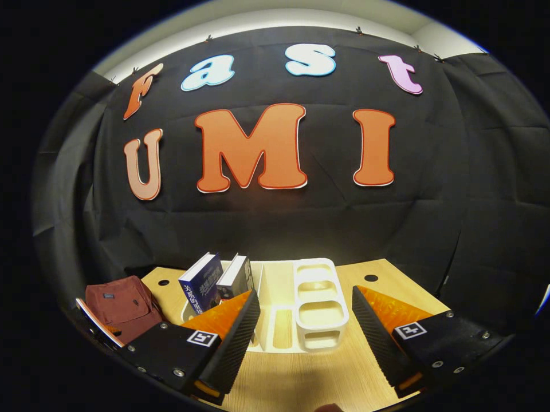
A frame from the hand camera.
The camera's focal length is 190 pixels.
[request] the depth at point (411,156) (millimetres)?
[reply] The image puts point (411,156) at a depth of 491 millimeters.
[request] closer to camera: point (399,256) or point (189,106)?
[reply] The nearer to the camera, of point (399,256) and point (189,106), is point (189,106).
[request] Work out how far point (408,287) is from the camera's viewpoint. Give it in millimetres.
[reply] Point (408,287) appears at a camera distance of 444 millimeters.
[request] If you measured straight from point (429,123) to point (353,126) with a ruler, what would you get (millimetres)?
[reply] A straight line from point (429,123) to point (353,126) would be 356 millimeters long.
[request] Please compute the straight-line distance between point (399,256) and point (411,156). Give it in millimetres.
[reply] Between point (399,256) and point (411,156), the distance is 472 millimeters.
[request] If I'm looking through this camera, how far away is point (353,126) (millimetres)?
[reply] From the viewpoint of this photo, point (353,126) is 479 millimeters away.
